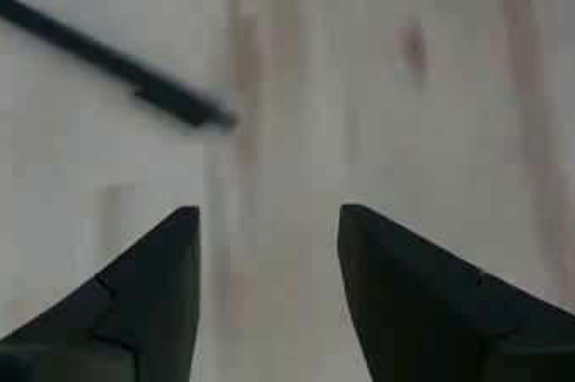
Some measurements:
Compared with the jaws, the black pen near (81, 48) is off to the left.
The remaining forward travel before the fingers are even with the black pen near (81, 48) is 13 cm.
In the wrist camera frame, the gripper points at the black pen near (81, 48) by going up.
